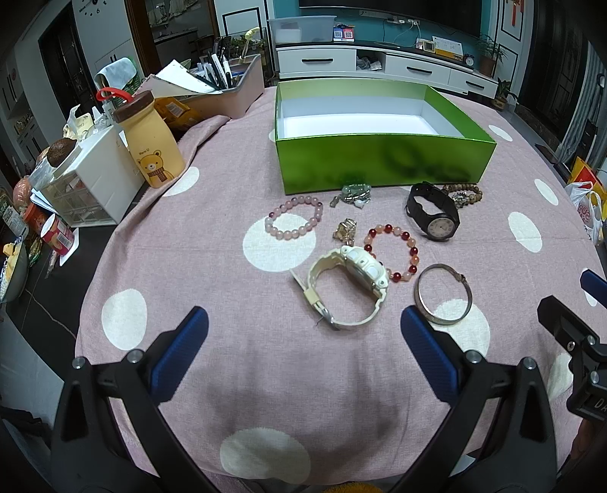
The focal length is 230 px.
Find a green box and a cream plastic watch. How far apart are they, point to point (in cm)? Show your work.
Green box: pixel (346, 120), depth ≈ 35.8 cm
Cream plastic watch: pixel (367, 271), depth ≈ 15.9 cm
Difference in the image plane ≈ 22.9 cm
Depth difference = 35.8 - 15.9 = 19.9 cm
Straight-line distance = √(difference in the image plane² + depth difference²) = √(22.9² + 19.9²) = 30.3 cm
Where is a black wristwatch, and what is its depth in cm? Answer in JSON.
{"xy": [441, 226], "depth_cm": 20.0}
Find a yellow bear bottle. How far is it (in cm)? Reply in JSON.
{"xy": [152, 146], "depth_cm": 24.9}
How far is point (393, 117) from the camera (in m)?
0.364
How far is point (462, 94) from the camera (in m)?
1.419
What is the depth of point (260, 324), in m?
0.181
